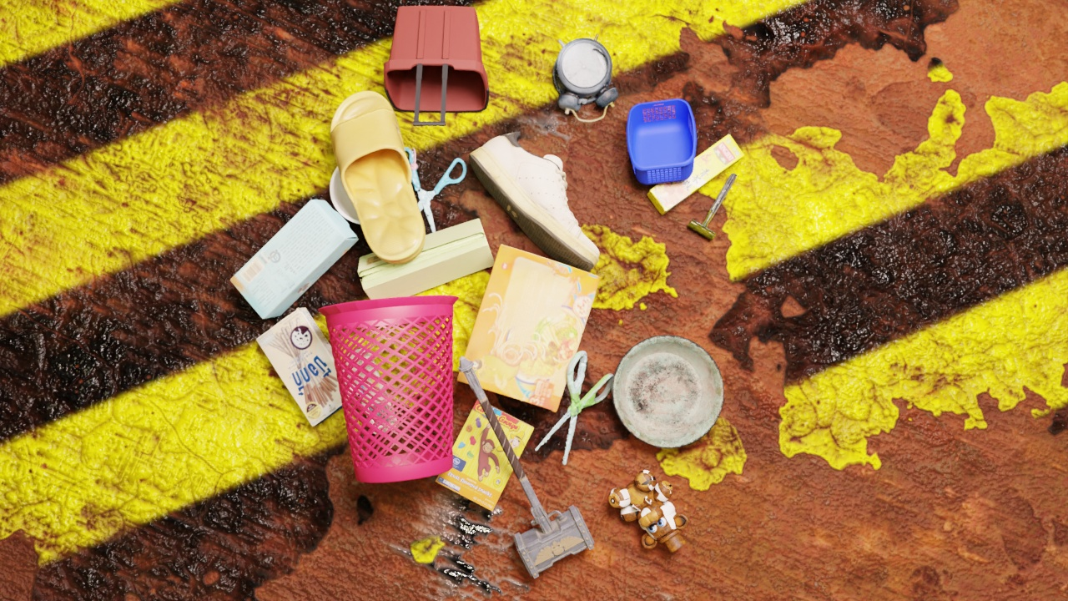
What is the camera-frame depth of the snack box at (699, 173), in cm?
112.7
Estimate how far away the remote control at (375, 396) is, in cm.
109.1
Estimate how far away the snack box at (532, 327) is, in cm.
106.1
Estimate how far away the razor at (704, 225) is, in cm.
112.8
